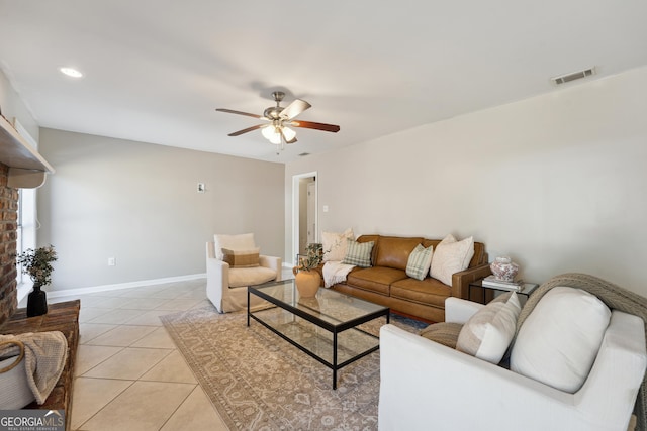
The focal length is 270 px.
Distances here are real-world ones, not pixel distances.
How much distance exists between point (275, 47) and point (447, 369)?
2.19 m

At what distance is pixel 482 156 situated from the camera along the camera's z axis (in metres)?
3.15

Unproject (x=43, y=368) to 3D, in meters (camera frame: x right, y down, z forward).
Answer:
(-1.15, 0.63, 1.13)

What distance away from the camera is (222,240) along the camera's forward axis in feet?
12.4

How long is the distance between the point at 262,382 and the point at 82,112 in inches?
141

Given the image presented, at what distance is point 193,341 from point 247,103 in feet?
7.91

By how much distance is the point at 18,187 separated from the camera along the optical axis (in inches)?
87.0

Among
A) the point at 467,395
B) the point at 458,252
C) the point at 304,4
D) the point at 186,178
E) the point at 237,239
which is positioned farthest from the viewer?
the point at 186,178

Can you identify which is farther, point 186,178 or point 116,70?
point 186,178

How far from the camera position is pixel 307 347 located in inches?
87.7

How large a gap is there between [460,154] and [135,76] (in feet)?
11.3

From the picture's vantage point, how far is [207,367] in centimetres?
210

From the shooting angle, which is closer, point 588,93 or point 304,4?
point 304,4

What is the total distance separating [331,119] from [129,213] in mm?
3502

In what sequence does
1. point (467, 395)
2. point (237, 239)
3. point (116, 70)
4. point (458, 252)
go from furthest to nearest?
point (237, 239)
point (458, 252)
point (116, 70)
point (467, 395)

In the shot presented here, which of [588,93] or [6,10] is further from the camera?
[588,93]

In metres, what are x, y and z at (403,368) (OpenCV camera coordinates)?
(0.37, 0.71, 1.26)

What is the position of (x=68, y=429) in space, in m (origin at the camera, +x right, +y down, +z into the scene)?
(-1.31, 1.10, 1.40)

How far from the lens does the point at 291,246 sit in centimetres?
609

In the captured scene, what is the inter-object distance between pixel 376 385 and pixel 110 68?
10.5ft

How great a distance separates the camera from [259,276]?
346cm

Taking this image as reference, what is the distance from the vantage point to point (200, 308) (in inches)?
134

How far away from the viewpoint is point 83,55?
205cm
